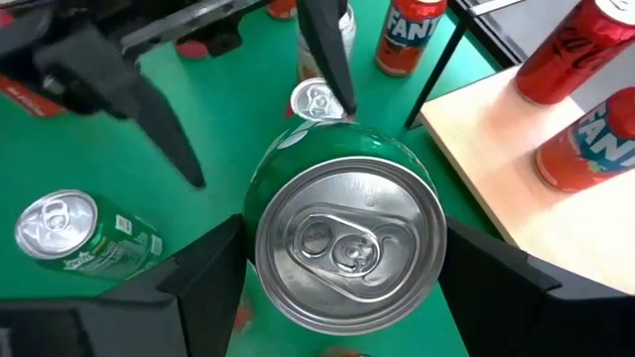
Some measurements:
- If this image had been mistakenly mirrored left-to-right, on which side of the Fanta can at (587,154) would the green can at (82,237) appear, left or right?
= right
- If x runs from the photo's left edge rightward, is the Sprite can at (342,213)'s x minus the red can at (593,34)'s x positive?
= no
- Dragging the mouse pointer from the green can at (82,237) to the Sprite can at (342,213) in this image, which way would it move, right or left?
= right
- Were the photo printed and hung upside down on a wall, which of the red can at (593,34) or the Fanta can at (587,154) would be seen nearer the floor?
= the red can
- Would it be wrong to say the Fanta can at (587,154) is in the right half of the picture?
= no
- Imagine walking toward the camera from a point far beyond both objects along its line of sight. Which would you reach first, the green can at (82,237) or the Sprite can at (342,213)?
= the green can
